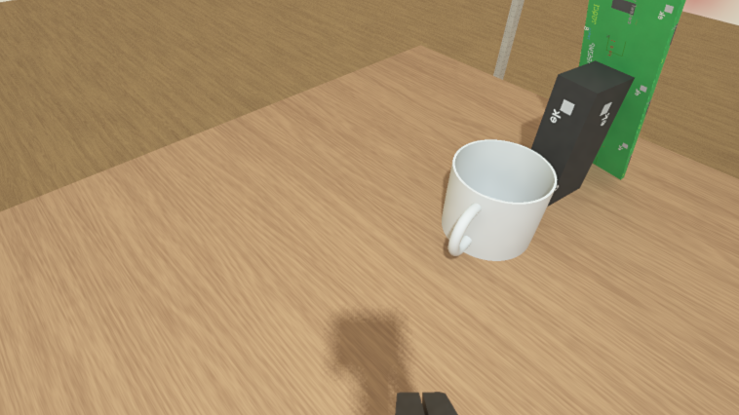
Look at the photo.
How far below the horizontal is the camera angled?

44°.

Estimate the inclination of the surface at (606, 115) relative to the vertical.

0°.

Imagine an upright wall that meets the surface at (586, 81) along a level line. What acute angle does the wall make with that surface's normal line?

1°.

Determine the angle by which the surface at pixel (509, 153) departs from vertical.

0°.

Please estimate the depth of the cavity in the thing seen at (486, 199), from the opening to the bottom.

7cm.

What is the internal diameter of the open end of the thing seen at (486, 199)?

9cm.

